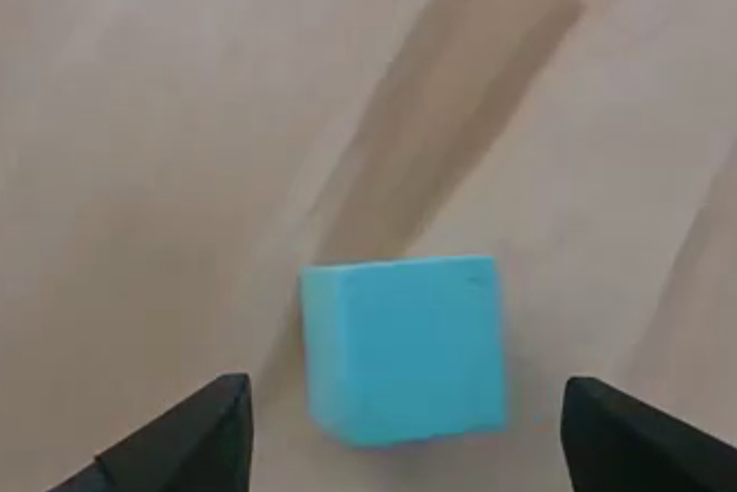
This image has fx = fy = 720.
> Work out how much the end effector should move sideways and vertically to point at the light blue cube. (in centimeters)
0.3 cm left; 0.4 cm up
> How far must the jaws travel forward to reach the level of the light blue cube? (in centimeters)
1.6 cm
